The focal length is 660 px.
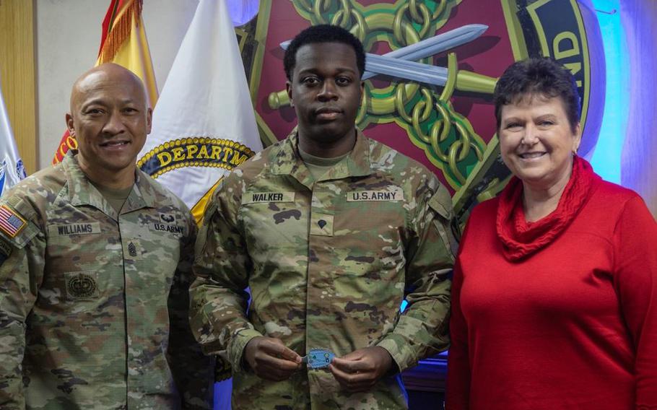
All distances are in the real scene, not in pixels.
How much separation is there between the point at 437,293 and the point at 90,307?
918 millimetres

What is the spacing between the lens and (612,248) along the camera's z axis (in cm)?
146

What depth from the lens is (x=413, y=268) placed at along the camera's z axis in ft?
5.97

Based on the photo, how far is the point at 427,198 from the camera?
1812mm

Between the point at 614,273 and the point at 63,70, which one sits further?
the point at 63,70

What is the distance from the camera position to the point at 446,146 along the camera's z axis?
7.70 feet

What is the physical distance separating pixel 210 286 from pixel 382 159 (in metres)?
0.60

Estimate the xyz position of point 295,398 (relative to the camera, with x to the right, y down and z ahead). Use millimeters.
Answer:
(-85, 503, 1722)

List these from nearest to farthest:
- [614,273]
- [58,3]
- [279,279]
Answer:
[614,273] → [279,279] → [58,3]

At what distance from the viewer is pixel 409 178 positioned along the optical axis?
5.96ft

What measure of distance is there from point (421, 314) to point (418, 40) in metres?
1.05

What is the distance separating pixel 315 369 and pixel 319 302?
169 mm

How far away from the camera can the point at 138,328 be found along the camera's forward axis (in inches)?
70.8

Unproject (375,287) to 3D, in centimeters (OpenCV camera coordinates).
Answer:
(12, 22, 173)

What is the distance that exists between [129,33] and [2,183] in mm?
754

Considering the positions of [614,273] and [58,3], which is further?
[58,3]

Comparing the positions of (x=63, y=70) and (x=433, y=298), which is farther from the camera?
(x=63, y=70)

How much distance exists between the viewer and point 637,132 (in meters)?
2.17

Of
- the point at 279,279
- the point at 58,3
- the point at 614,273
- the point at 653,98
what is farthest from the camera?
the point at 58,3

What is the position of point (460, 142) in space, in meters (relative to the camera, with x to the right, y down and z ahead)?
(0.46, -0.22, 2.33)

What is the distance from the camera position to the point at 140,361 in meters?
1.80

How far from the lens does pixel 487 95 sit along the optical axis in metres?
2.31

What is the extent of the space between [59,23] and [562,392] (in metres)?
2.34
